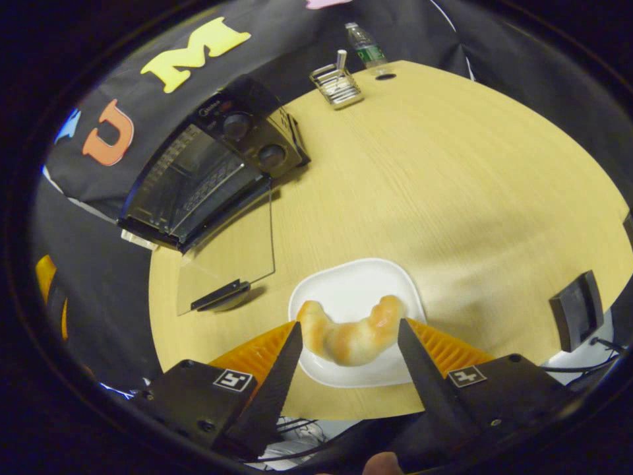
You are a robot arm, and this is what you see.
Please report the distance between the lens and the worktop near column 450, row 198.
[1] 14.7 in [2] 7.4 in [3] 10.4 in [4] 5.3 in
2

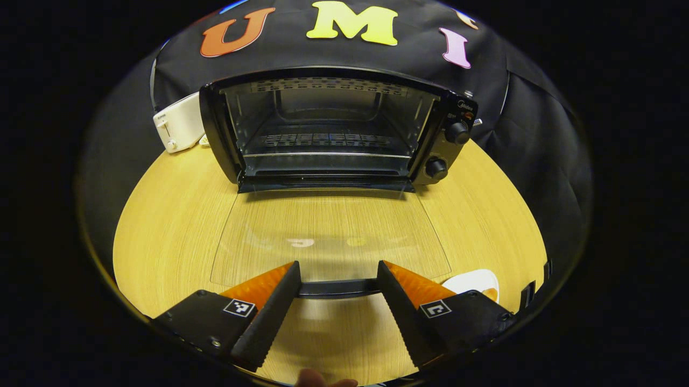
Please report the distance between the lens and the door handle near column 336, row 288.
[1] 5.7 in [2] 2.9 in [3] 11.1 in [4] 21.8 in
1

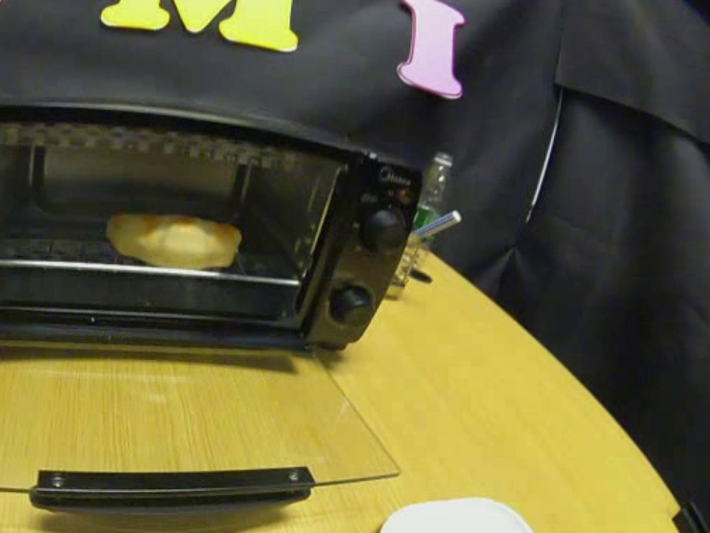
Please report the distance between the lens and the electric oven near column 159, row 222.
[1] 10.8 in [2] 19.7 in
1

